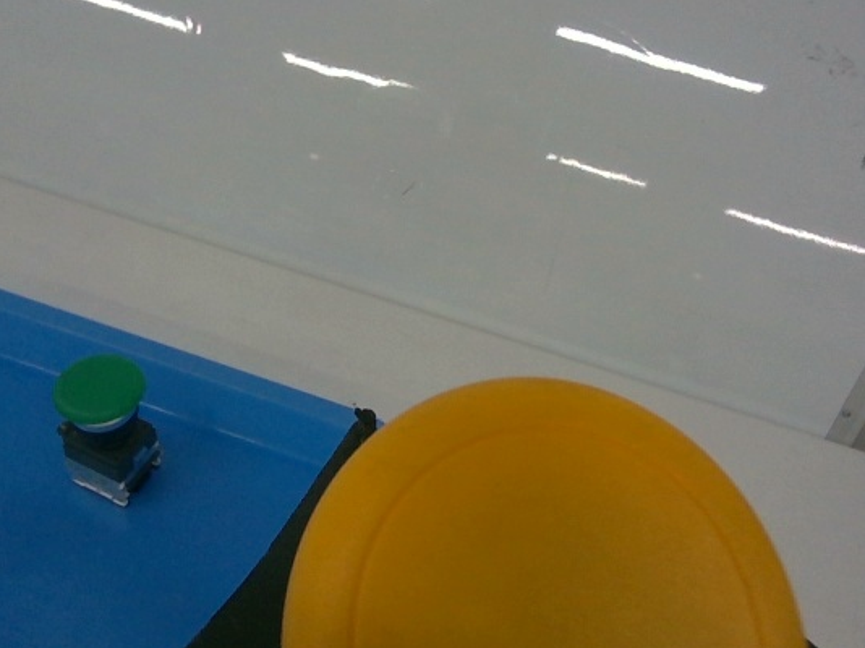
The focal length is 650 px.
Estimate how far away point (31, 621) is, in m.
0.284
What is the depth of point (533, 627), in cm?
6.2
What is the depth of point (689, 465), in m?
0.071
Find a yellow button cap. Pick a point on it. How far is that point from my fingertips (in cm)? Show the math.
Where the fingertips would meet: at (463, 444), depth ≈ 10.1 cm
Yellow button cap: at (543, 543), depth ≈ 6.4 cm
Forward = object depth − fingertip depth = 6.4 − 10.1 = -3.7 cm
Right of the fingertips ≈ 0.5 cm
Down from the fingertips ≈ 0.1 cm
Distance = √(forward² + right² + down²) = √((-3.7)² + 0.5² + 0.1²) = 3.7 cm
